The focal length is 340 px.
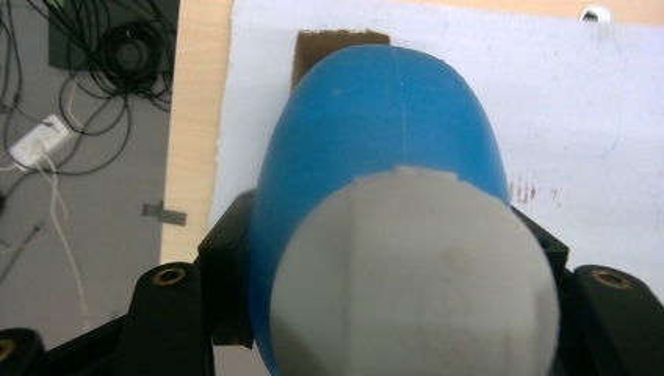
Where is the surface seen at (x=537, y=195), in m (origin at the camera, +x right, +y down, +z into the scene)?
(0.313, 0.010, 0.516)

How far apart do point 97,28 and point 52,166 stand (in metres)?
0.52

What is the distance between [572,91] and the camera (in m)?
0.51

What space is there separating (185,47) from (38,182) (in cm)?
110.0

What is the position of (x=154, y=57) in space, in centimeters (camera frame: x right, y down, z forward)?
(-61.6, -45.5, 116.9)

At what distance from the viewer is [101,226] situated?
4.013 feet

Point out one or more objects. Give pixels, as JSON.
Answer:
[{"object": "box", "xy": [340, 38]}]

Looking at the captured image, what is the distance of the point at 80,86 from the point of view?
1204 mm

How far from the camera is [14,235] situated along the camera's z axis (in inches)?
48.43

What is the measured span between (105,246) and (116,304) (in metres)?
0.21

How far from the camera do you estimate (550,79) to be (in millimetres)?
510

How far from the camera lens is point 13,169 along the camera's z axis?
4.006 feet

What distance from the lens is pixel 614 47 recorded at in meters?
0.51

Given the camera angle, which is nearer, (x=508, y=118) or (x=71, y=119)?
(x=508, y=118)

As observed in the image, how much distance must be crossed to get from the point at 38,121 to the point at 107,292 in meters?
0.66

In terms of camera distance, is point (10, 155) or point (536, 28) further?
point (10, 155)

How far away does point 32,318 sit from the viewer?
4.052ft
